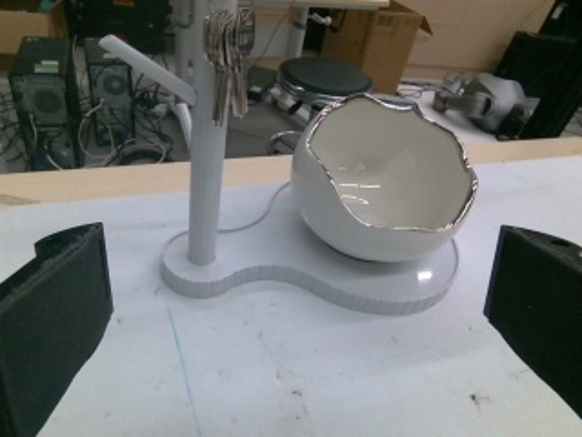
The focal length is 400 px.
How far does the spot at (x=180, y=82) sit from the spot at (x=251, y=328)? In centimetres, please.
16.1

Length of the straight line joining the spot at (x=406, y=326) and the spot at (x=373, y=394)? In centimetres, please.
6.5

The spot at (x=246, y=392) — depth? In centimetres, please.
23.0

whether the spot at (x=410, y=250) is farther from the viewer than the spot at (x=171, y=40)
No.

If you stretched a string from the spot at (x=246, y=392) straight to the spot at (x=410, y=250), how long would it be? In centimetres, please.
14.3

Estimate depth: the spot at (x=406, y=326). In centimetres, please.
29.4

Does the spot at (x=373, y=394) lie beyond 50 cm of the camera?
No.

